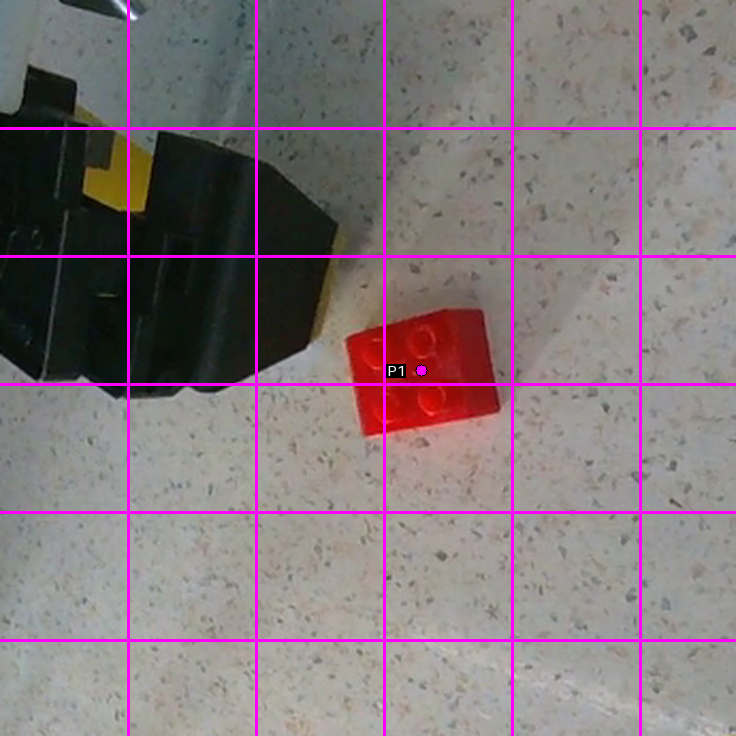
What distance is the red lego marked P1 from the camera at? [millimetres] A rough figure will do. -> approximately 240 mm
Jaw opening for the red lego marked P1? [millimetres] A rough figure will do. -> approximately 42 mm
